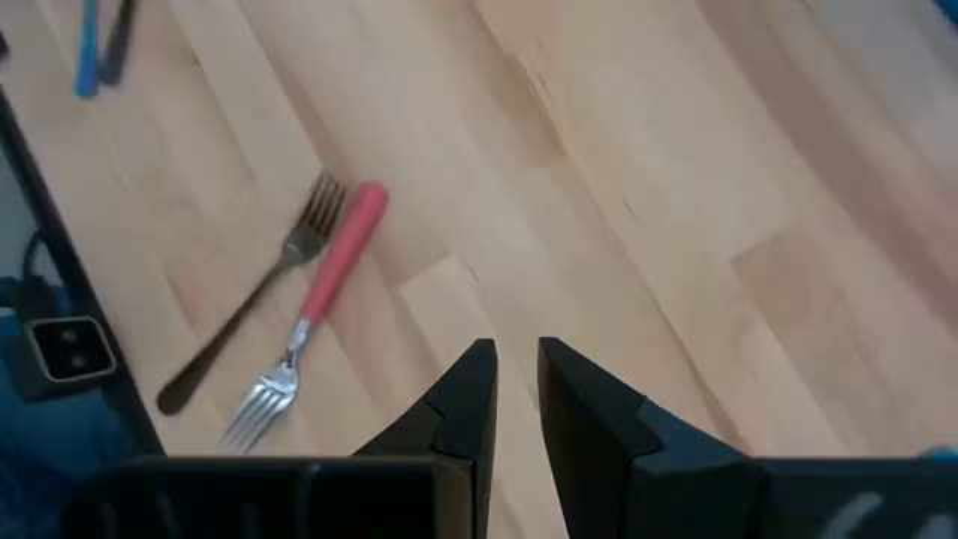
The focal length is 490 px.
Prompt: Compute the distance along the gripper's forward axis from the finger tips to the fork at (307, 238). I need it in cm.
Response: 20.7

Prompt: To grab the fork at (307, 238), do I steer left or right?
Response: left

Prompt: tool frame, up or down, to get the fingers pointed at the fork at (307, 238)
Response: down

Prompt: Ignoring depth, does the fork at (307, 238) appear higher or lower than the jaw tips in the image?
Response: higher

